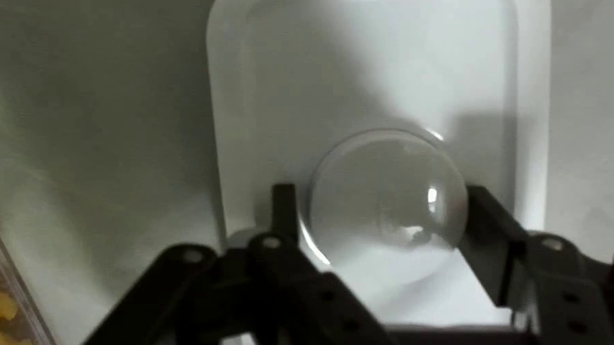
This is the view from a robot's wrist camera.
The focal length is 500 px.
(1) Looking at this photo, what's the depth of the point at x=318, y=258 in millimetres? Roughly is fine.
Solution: about 171mm
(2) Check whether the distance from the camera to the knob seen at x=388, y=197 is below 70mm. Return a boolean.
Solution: false
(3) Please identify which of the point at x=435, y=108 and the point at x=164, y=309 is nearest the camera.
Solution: the point at x=164, y=309
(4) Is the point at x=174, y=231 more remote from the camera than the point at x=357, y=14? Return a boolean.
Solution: true
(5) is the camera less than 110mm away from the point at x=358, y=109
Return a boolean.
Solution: false
